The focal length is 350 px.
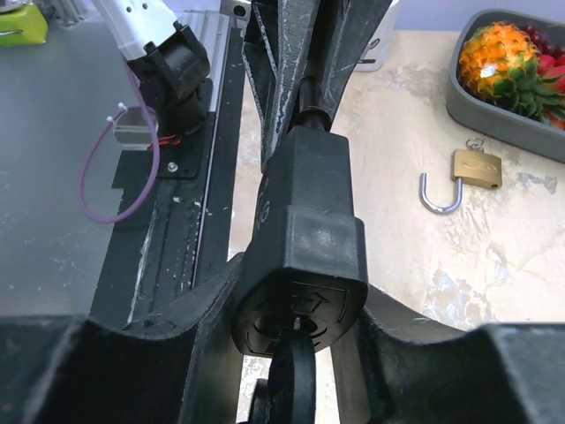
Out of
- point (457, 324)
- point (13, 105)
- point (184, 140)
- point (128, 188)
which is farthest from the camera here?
point (13, 105)

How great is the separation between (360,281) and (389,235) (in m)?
0.396

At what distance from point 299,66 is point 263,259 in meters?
0.081

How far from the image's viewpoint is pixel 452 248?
444mm

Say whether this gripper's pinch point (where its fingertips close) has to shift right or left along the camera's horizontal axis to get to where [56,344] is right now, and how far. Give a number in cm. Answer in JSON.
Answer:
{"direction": "left", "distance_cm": 2.1}

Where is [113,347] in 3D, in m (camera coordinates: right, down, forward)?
(-0.020, 0.015, 0.040)

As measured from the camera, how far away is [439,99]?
571 millimetres

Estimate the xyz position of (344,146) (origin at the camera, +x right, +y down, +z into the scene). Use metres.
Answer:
(0.015, -0.019, 0.095)

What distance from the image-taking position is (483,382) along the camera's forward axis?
0.115 feet

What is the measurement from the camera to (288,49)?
125 millimetres

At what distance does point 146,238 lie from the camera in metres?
0.438

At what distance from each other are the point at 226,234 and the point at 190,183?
0.312ft

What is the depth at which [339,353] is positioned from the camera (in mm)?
105

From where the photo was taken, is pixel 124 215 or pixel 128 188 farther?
pixel 128 188

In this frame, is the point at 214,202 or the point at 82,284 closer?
the point at 82,284

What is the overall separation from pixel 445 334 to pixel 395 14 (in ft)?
1.957

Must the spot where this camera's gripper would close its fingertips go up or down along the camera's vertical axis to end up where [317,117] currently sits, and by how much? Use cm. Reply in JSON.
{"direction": "up", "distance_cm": 5.0}

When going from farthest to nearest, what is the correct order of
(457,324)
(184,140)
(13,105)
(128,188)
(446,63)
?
1. (446,63)
2. (13,105)
3. (184,140)
4. (128,188)
5. (457,324)

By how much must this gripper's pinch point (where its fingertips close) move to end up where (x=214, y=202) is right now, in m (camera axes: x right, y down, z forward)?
(-0.100, -0.038, 0.323)

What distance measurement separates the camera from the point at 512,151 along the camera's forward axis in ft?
1.709

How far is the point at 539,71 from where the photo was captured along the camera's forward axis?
0.503 meters

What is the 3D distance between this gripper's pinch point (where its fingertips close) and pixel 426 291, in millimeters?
323

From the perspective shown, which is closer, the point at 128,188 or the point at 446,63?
the point at 128,188

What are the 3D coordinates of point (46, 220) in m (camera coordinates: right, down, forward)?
(-0.317, 0.004, 0.448)

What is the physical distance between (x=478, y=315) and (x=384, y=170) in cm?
22.3

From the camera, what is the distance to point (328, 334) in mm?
90

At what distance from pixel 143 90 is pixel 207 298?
40.8cm
